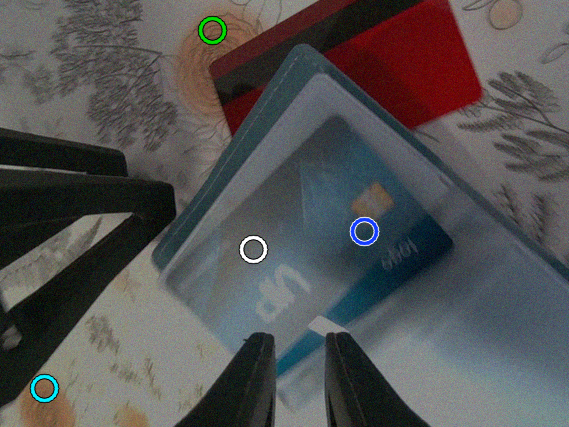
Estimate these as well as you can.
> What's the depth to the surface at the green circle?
149 millimeters
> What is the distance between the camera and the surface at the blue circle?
117 millimeters
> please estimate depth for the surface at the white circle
128 millimeters
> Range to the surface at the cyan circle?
200 millimeters
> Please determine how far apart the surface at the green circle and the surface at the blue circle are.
98 millimeters
